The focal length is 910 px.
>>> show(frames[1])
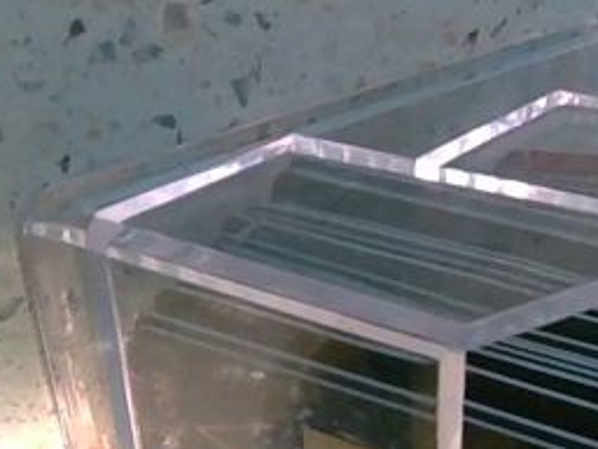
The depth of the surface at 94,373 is 3.9 inches.
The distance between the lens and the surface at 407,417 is 3.1 inches.
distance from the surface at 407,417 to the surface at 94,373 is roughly 1.5 inches
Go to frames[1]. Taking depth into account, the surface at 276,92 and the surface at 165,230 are 1.1 inches apart.
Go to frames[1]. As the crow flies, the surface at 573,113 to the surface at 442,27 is 0.9 inches.
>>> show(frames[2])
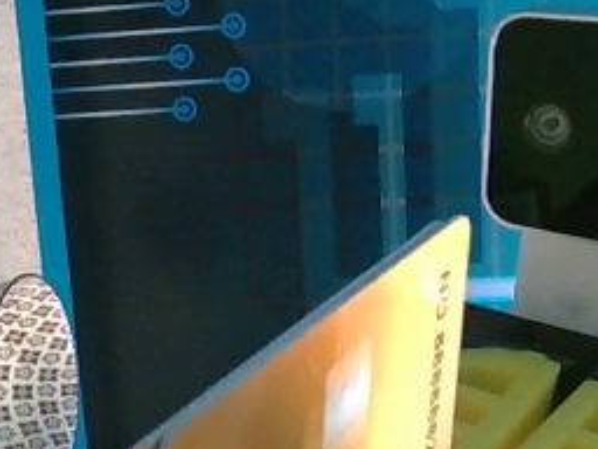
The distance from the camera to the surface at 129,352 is 27.1 inches.
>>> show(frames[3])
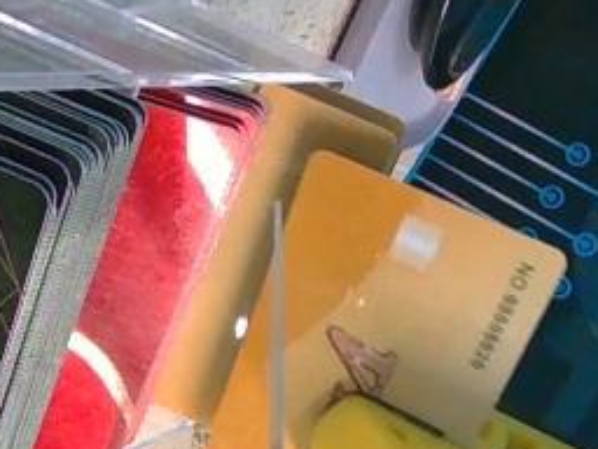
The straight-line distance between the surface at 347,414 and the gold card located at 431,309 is 1.1 inches.
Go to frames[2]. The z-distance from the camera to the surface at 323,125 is 25.5 inches.
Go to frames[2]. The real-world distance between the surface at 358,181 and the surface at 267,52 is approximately 4.4 inches.
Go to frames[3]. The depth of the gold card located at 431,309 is 7.2 inches.
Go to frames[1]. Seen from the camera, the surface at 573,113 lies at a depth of 4.5 inches.
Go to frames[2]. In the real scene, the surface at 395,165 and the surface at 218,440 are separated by 23.1 inches, point to point.
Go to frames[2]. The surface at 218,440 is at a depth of 2.6 inches.
